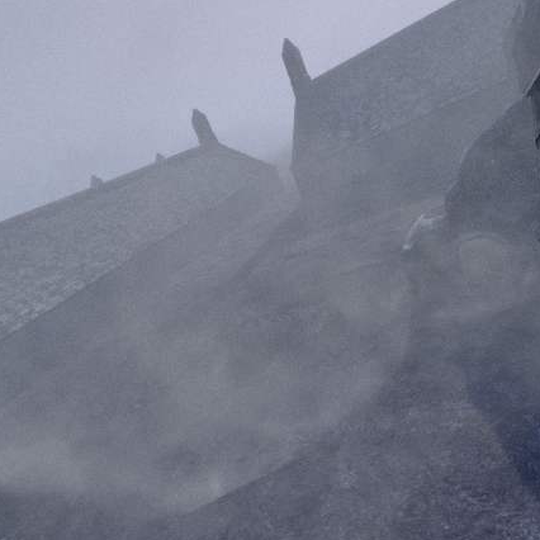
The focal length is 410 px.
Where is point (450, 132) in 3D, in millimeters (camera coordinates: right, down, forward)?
(13039, -9777, 32461)

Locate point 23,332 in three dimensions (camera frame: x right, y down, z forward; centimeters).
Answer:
(-1412, 360, 2185)

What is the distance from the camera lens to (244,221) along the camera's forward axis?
43.8m

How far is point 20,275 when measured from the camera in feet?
81.7

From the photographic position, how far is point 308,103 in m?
40.0

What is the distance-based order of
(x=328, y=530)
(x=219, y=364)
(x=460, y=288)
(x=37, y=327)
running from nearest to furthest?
(x=328, y=530)
(x=460, y=288)
(x=219, y=364)
(x=37, y=327)

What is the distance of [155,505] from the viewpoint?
329 inches

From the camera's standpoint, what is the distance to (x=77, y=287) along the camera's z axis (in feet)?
84.0

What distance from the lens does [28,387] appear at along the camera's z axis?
20.6 metres

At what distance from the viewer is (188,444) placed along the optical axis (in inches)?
396

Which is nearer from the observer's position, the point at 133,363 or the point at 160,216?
the point at 133,363

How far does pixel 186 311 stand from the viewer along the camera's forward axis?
70.8ft

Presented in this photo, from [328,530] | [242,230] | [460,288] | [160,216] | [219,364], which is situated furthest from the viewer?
[242,230]

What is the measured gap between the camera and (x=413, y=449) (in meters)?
7.28

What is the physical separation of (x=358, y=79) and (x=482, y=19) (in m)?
9.14

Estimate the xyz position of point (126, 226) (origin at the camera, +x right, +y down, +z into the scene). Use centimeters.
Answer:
(-1185, -344, 3302)

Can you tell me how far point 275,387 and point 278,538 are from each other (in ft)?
15.5

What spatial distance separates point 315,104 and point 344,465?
36941 mm

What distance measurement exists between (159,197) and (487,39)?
2785 cm

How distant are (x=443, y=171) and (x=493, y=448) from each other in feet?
74.2

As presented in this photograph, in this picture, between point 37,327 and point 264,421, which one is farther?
point 37,327

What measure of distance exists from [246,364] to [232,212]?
1229 inches

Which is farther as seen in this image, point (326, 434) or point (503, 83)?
point (503, 83)
